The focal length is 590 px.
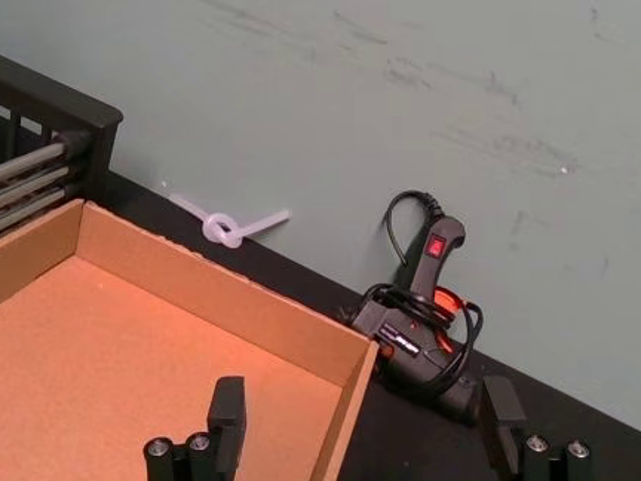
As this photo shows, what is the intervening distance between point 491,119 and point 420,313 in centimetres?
13.3

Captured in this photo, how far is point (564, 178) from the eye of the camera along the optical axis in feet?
1.213

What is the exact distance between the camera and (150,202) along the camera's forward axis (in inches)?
18.20

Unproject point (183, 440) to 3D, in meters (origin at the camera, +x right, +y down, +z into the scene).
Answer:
(-0.066, 0.097, 0.289)

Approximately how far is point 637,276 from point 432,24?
21.4 cm

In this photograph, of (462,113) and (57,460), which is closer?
(57,460)

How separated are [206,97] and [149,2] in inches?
3.06

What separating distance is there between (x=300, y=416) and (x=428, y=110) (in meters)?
0.207

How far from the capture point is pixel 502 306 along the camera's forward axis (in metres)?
0.418

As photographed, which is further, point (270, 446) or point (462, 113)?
point (462, 113)

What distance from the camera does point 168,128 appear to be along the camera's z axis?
45.2 centimetres

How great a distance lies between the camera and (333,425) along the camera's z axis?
315mm

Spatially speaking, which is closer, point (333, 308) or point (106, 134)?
point (106, 134)

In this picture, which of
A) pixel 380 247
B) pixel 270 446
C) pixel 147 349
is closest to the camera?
pixel 270 446

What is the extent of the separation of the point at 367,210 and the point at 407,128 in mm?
67

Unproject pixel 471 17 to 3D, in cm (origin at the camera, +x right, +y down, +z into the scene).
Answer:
(9.3, -13.7, 35.0)

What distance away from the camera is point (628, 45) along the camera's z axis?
1.082 feet

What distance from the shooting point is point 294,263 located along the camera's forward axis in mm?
456

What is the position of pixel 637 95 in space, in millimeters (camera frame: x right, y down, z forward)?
(190, -87, 338)

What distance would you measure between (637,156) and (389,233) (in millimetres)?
165

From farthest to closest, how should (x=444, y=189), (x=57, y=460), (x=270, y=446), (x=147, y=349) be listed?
(x=444, y=189)
(x=147, y=349)
(x=270, y=446)
(x=57, y=460)

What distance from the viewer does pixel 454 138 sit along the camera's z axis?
38.1 centimetres

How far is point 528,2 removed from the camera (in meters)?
0.337
